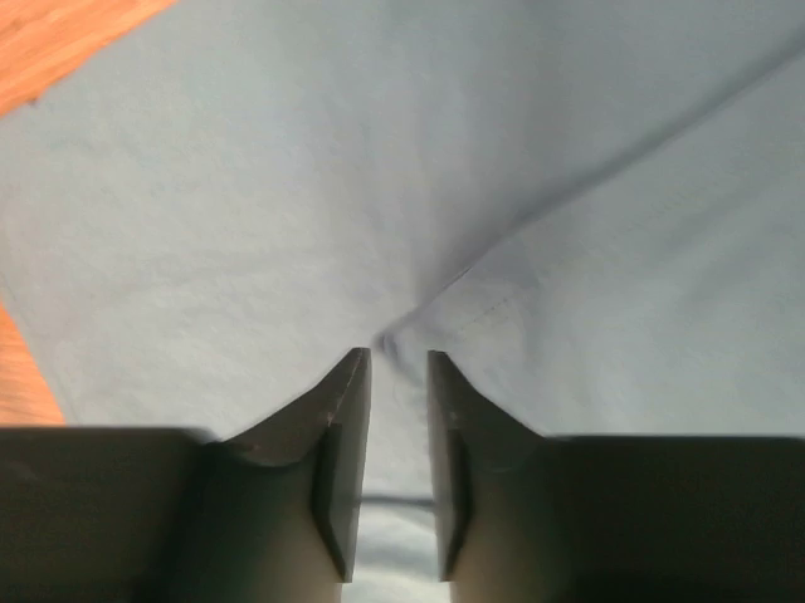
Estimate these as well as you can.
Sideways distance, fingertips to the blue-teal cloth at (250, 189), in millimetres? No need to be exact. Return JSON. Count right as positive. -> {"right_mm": -71}
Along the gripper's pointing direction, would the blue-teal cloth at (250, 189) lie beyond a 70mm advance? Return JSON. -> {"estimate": true}
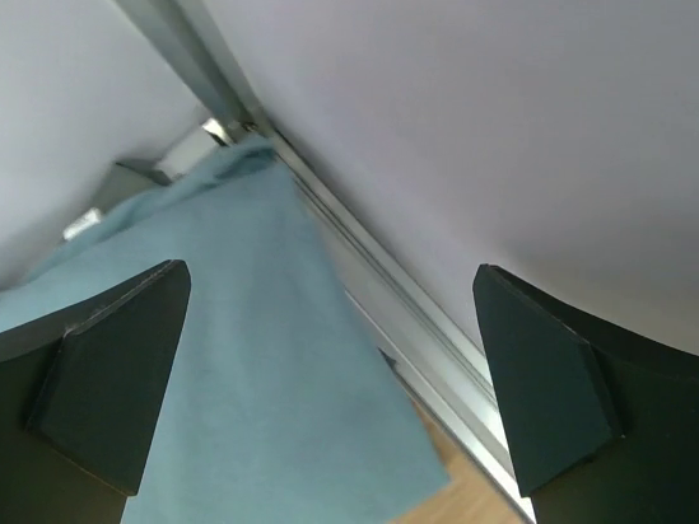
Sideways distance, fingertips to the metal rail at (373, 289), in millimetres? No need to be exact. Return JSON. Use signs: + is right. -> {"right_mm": 25}
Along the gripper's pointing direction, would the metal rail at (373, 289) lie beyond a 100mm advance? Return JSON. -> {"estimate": false}
